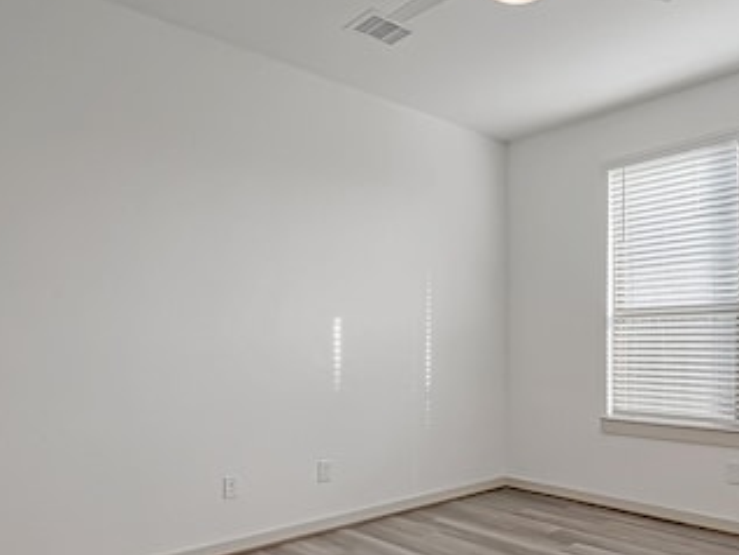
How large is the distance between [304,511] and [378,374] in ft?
3.18

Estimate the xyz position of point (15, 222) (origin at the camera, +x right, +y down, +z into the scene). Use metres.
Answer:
(-1.47, -0.21, 3.06)

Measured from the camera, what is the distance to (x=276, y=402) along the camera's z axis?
365cm

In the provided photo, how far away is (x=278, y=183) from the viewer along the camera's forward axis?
3800mm

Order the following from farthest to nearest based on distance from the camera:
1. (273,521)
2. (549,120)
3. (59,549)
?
(549,120) > (273,521) > (59,549)

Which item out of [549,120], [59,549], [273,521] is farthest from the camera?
[549,120]

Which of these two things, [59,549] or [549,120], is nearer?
[59,549]

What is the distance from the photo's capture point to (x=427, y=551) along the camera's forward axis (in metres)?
3.20

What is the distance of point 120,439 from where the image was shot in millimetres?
3172

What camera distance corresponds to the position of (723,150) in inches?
137

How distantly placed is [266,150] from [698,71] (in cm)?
256

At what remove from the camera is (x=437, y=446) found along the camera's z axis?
4296mm

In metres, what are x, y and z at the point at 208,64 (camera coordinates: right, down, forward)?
(-0.78, -1.09, 3.62)

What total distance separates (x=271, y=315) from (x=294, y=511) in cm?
115

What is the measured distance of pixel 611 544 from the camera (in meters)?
3.09

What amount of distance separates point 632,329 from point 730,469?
1.12 metres

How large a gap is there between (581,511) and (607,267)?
1709mm

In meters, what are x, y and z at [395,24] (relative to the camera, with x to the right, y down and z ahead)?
(0.17, -1.25, 3.27)

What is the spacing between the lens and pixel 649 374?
3769 mm

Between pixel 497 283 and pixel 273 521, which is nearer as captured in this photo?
pixel 273 521

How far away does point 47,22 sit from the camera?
127 inches

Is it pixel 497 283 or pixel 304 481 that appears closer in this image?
pixel 304 481

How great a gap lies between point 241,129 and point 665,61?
2417 millimetres
